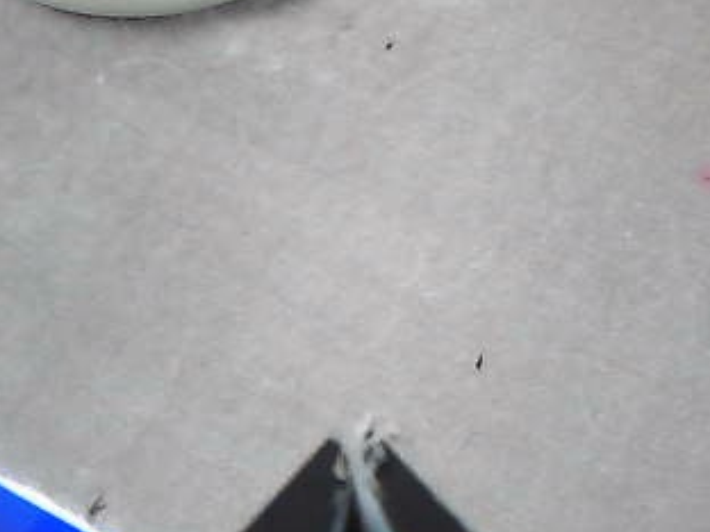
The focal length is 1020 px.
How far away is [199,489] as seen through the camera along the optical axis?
40.1cm

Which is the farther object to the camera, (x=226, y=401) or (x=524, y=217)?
(x=524, y=217)

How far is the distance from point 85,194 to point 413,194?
0.482 ft

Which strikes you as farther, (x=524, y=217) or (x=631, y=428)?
(x=524, y=217)

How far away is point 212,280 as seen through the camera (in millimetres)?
439

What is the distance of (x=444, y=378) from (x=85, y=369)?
148 millimetres

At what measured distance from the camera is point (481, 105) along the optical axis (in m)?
0.468

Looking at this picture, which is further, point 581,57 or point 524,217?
point 581,57

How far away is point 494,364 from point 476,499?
0.055m

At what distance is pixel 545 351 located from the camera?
1.365ft

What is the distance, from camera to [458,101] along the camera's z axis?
18.49 inches

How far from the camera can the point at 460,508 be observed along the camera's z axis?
15.42 inches

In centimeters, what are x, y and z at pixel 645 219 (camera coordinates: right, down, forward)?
(12.4, -2.0, 43.9)

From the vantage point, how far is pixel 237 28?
0.495 metres

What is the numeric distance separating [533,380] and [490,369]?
0.058ft

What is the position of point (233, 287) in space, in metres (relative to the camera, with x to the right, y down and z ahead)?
(-0.052, 0.009, 0.437)

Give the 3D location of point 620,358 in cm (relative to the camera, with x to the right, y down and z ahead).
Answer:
(10.7, 3.7, 41.2)

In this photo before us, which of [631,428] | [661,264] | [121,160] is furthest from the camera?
[121,160]

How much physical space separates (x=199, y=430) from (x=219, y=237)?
0.087 meters

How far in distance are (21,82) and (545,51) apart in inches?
9.74

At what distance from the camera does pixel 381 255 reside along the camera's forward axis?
439 millimetres

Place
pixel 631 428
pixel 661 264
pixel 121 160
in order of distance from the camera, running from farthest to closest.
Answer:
pixel 121 160 → pixel 661 264 → pixel 631 428

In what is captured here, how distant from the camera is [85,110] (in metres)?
0.481
